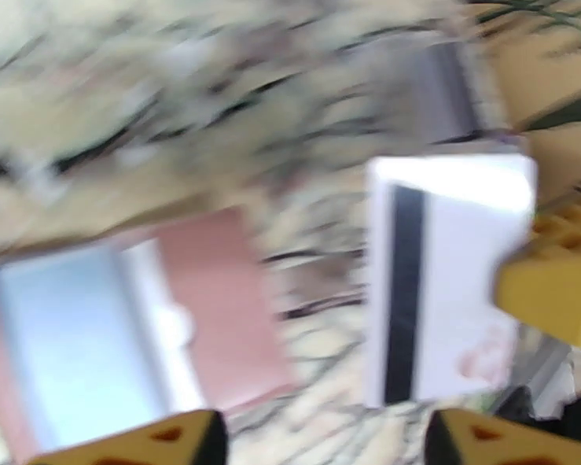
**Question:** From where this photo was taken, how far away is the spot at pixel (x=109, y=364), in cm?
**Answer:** Somewhere near 21.9 centimeters.

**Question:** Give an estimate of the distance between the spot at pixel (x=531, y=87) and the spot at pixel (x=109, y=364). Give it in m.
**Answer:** Close to 0.683 meters.

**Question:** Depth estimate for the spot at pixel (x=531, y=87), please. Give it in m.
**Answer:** Roughly 0.681 meters from the viewpoint.

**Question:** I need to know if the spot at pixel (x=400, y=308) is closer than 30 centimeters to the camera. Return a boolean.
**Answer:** True

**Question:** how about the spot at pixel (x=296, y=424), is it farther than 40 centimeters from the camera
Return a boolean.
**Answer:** False

